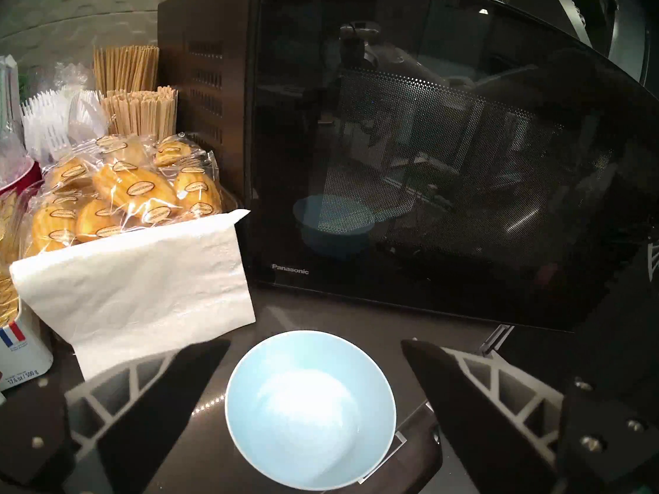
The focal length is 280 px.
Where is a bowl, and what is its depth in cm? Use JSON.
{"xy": [310, 410], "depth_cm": 23.0}
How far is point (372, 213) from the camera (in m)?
0.275
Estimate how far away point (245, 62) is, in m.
0.209
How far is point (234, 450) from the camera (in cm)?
20.1
